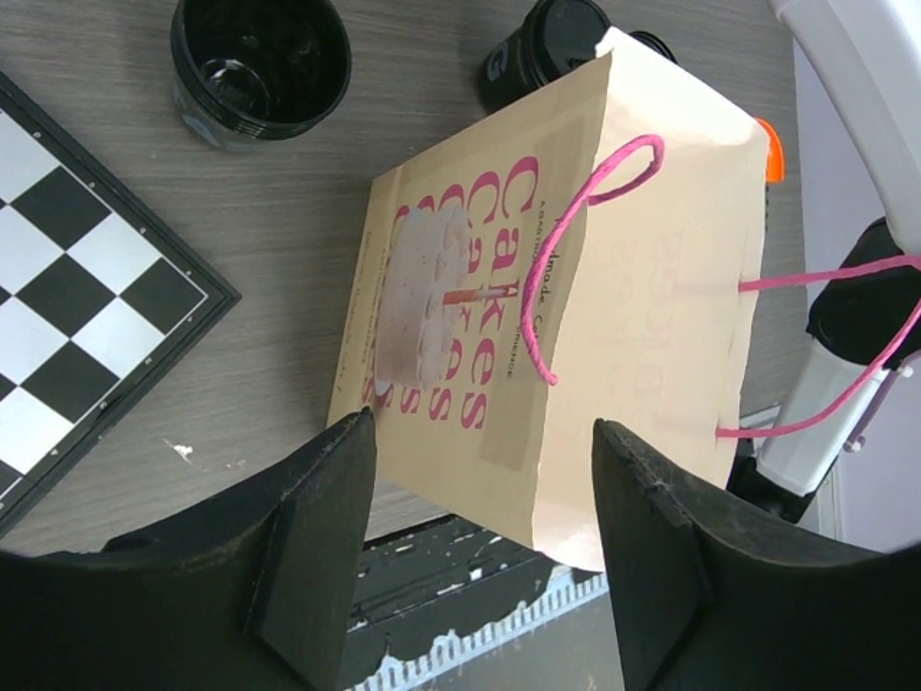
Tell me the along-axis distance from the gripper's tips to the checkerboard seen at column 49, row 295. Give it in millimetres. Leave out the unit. 167
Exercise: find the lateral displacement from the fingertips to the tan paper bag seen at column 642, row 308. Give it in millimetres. 68 to the right
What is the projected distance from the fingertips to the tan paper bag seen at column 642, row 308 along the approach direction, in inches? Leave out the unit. 4.2
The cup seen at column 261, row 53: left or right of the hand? left
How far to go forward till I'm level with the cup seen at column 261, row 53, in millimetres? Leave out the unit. 313
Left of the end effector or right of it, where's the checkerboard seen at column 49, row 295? left
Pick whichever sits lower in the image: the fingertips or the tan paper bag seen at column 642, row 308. the fingertips
